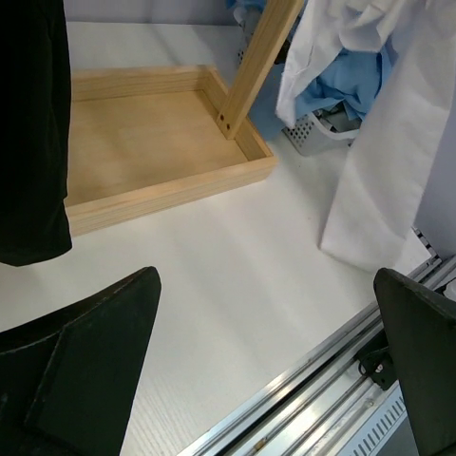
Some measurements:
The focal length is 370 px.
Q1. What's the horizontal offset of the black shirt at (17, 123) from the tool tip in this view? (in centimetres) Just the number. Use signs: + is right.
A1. -13.4

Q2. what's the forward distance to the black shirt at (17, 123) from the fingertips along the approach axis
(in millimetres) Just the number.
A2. 85

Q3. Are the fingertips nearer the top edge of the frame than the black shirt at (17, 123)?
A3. no

